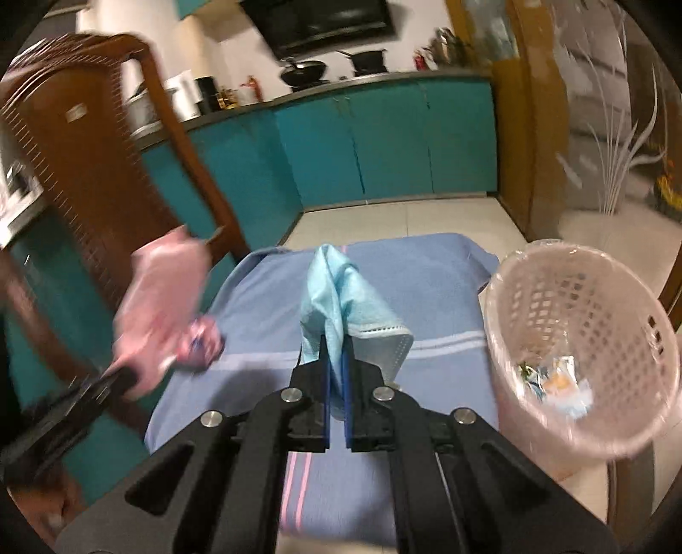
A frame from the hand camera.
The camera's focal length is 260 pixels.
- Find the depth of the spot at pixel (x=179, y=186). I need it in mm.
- 659 mm
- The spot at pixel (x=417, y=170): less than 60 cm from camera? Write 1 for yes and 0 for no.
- 0
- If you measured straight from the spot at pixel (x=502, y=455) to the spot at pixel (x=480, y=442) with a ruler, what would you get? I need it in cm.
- 0.8 cm
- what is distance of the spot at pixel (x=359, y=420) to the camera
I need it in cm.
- 7.0 cm
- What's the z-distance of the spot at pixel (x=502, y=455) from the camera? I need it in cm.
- 4.7 cm
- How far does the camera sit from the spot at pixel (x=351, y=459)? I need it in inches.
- 7.5 in
